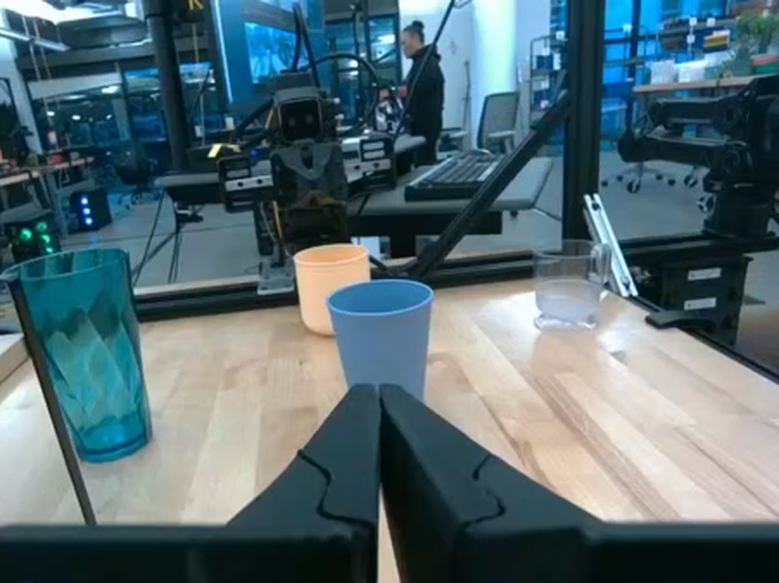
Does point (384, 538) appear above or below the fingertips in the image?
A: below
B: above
A
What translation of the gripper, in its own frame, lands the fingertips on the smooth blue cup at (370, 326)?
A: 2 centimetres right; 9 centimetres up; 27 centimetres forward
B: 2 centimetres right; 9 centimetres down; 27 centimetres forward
B
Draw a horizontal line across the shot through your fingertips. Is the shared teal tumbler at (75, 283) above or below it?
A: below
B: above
B
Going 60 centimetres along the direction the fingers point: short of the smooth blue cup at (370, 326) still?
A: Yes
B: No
B
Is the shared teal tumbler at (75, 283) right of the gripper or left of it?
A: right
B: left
B
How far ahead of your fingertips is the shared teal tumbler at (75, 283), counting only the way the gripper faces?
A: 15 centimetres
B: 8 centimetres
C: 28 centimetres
C
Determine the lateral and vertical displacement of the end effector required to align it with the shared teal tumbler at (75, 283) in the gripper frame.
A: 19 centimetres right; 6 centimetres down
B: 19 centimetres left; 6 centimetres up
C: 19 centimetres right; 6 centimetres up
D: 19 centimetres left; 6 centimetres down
D
